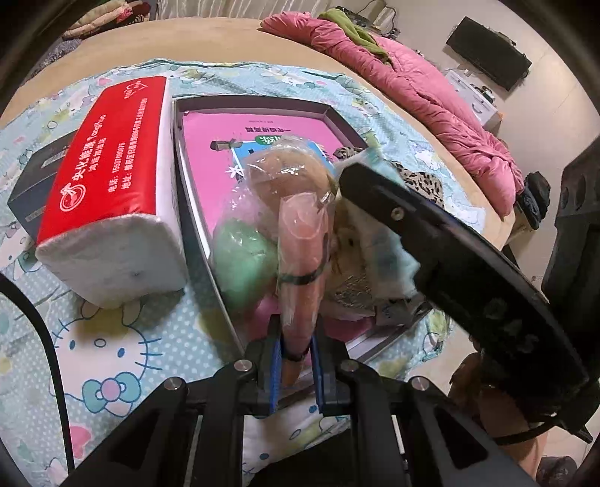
**What's the straight distance from the spot at pixel (222, 372) over to the bagged toy at (300, 239)? Say it as you would aloud.**
five centimetres

**How far off is the spot at pixel (461, 113) from whoever took this picture? Say it as you would aloud.**
fifty-five centimetres

**Looking at this photo, is the spot at pixel (132, 130) or the spot at pixel (209, 308) farther from where the picture was taken?**
the spot at pixel (209, 308)

**Quick one: the spot at pixel (242, 114) or the spot at pixel (222, 372), which is farther out from the camera?**
the spot at pixel (242, 114)

**I'm checking: the bagged toy at (300, 239) further than 20 centimetres from the camera?**
no

**Distance of the spot at pixel (298, 429) from the lens? Say it as you would aloud.**
thirteen centimetres

